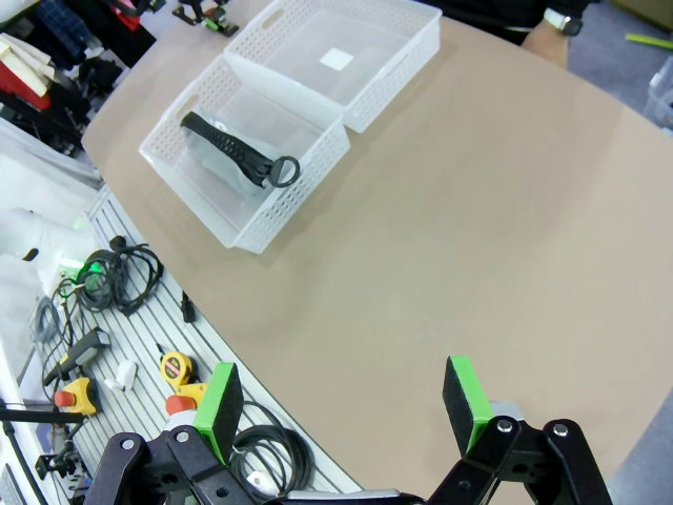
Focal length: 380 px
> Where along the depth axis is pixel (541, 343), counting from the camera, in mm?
~366 millimeters
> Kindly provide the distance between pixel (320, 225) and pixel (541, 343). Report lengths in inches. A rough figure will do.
~12 inches
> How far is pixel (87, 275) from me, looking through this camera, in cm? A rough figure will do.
~77 centimeters
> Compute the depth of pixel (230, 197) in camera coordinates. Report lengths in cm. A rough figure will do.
~55 centimeters
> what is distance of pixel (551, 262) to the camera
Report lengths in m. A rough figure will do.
~0.38 meters
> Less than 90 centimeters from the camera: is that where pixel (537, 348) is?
yep
